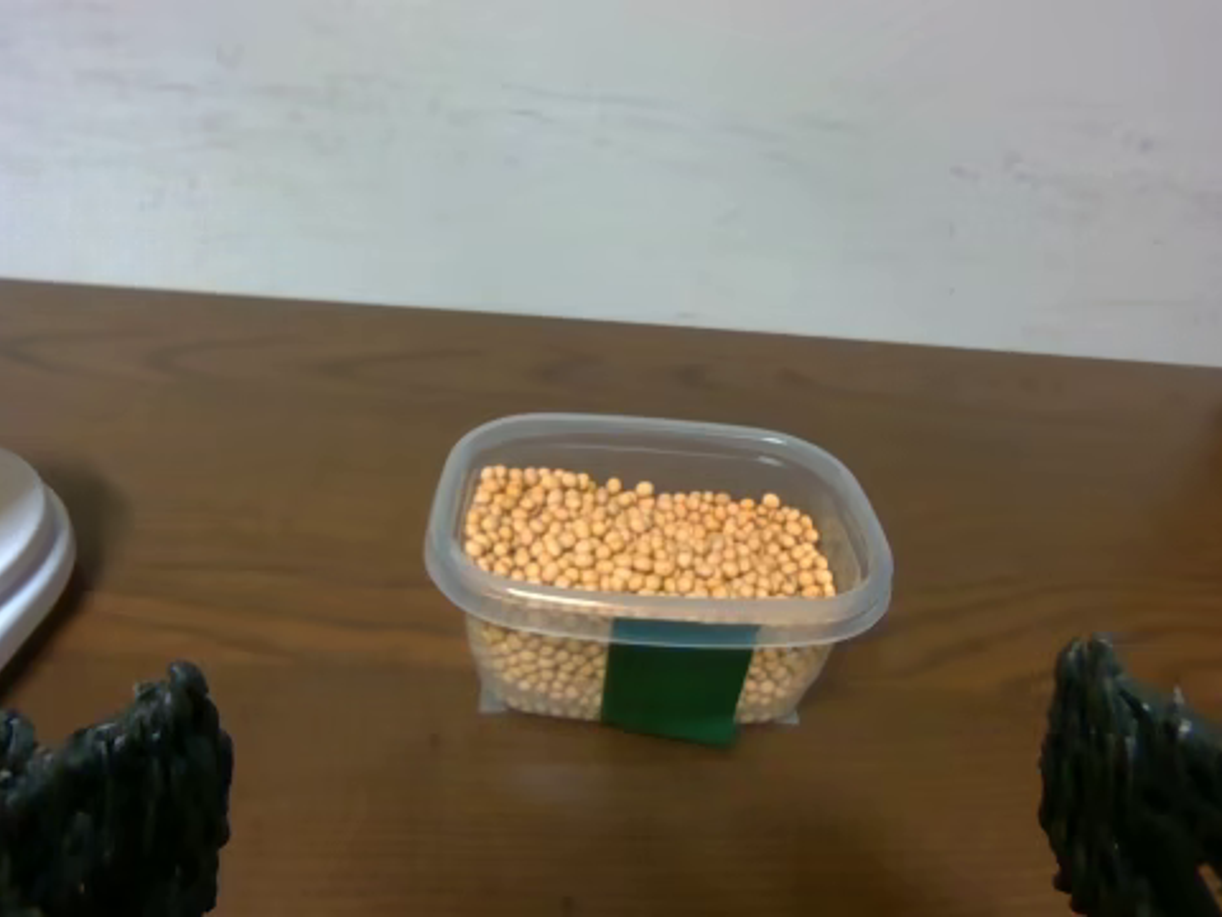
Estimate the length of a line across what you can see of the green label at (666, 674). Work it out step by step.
True size: about 4.6 cm
Edges: (606, 665), (742, 687)
Size in pixels = sqrt((742 - 606)^2 + (687 - 665)^2) = 138 px
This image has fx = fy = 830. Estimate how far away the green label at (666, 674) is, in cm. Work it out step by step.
Distance from the camera = focal length * true size / size in pixels = 830 * 4.6 / 138 = 27.7 cm
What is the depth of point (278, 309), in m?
0.584
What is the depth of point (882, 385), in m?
0.574
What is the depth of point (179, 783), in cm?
8.9
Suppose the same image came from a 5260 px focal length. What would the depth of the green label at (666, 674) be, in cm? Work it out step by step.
Distance from the camera = focal length * true size / size in pixels = 5260 * 4.6 / 138 = 175.3 cm
